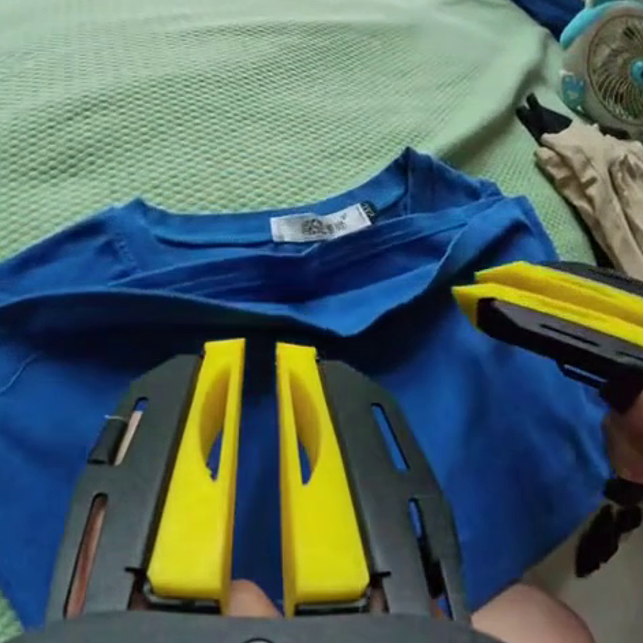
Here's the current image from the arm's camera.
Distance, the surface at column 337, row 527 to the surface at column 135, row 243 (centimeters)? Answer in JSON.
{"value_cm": 20.9}
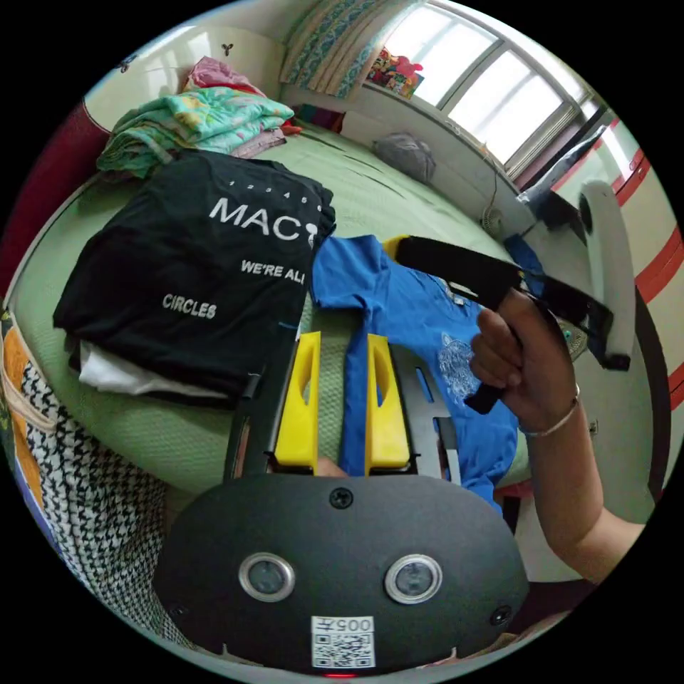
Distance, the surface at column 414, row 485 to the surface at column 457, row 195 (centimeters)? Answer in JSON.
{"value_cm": 188.1}
